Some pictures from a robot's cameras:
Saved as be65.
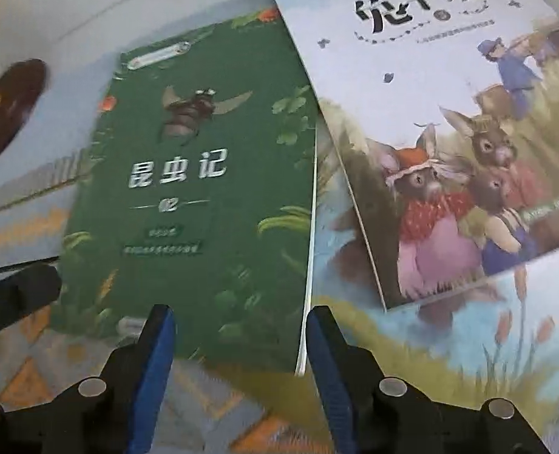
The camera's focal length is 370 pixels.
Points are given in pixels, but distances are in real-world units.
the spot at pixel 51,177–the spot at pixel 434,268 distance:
270 millimetres
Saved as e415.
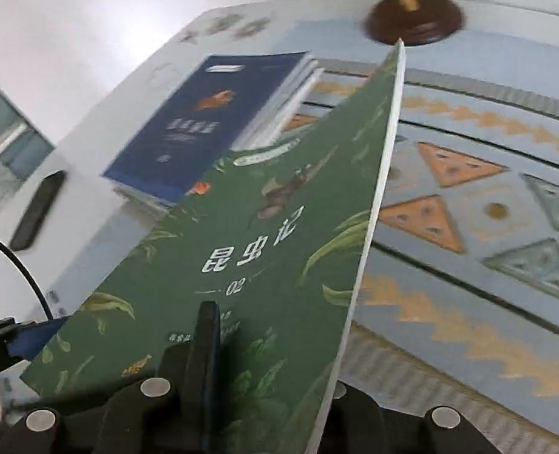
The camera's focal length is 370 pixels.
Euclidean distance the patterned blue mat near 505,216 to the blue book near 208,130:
279 millimetres
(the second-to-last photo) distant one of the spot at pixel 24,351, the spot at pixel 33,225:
the spot at pixel 33,225
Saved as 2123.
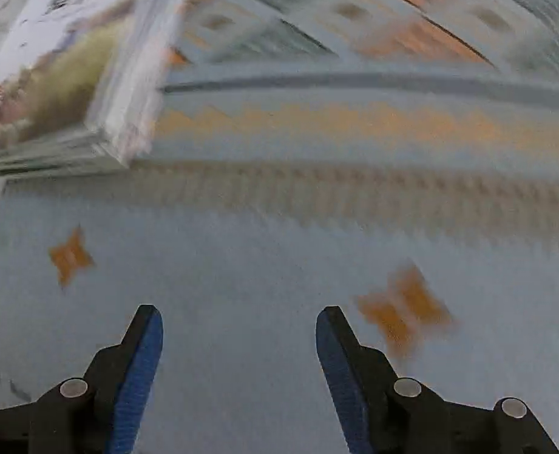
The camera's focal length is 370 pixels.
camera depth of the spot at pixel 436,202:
166 millimetres
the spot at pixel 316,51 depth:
212 millimetres
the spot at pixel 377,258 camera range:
165 millimetres
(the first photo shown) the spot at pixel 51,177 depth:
252 millimetres
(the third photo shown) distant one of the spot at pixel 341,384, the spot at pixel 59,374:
the spot at pixel 59,374
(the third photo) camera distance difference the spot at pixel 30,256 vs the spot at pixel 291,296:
50 millimetres
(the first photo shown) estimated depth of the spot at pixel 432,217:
147 millimetres
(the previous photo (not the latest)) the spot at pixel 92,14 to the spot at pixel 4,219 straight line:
1123 millimetres
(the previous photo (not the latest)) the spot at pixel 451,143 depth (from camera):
291 millimetres
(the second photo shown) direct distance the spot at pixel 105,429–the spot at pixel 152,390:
17 millimetres
